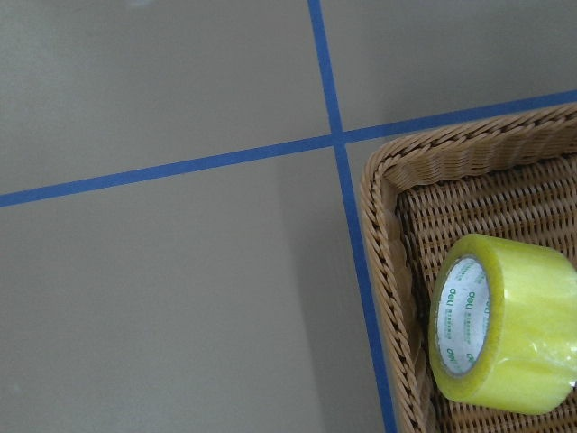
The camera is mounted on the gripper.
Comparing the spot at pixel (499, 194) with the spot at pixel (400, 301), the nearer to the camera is the spot at pixel (400, 301).
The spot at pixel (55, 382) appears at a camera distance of 35.7 cm.
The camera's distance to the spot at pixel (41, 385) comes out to 35.7 cm.
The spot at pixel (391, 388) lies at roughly 35.4 cm from the camera.
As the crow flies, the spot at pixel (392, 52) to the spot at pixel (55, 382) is 40.2 cm.
